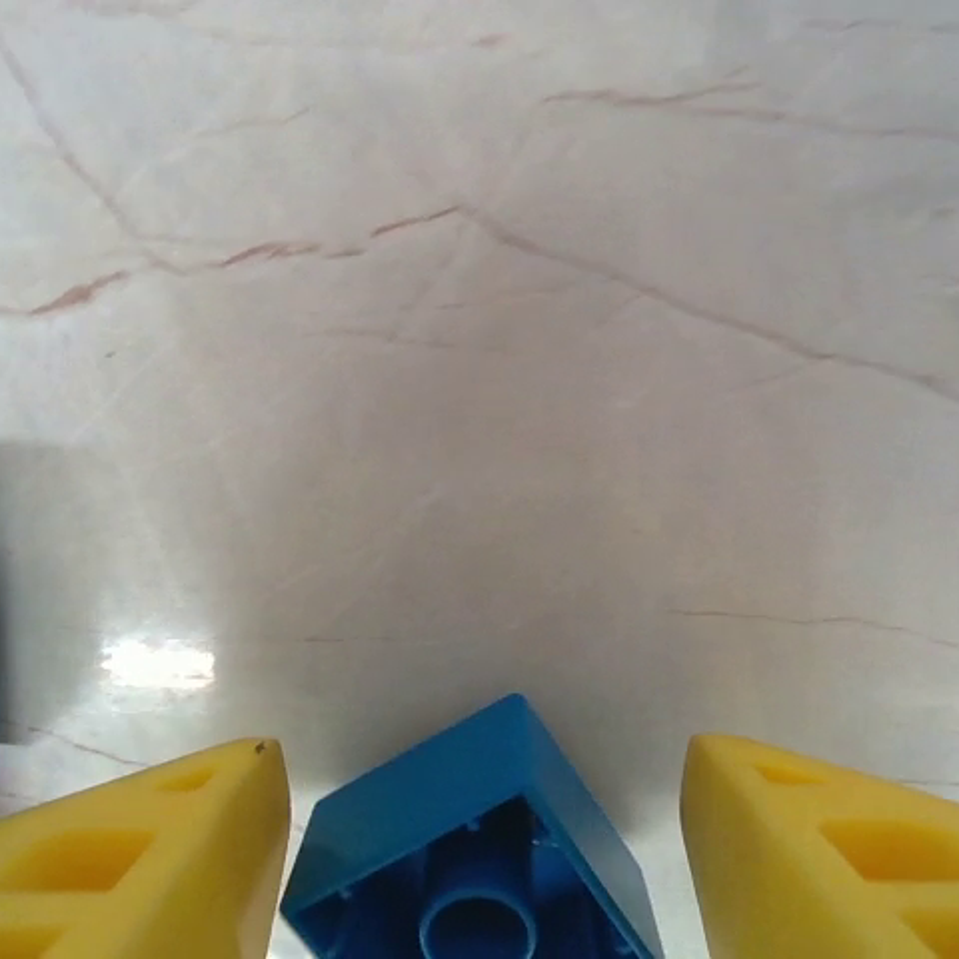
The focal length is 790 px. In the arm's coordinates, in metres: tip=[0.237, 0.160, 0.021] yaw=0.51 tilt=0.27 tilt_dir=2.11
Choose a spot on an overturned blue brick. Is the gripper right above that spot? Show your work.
Overturned blue brick: at (470, 860)
Spot straight below the gripper: (482, 778)
Gap right in the picture ≈ -0.001 m
Gap up in the picture ≈ -0.004 m
Picture right, in the arm's axes = (cos(yaw), sin(yaw)) = (cos(0.51), sin(0.51)) = (0.873, 0.488)
Picture up, in the arm's axes = (-sin(yaw), cos(yaw)) = (-0.488, 0.873)
Move = gap right * picture right + gap up * picture up = -0.001 * (0.873, 0.488) + (-0.004) * (-0.488, 0.873) = (0.001, -0.004) m
New position = tip + move = (0.237, 0.160) + (0.001, -0.004) = (0.238, 0.156) m
Length of the move = sqrt(0.001^2 + (-0.004)^2) = 0.004 m
Lined up (within 0.02 m)? 0.004 < 0.02, so yes
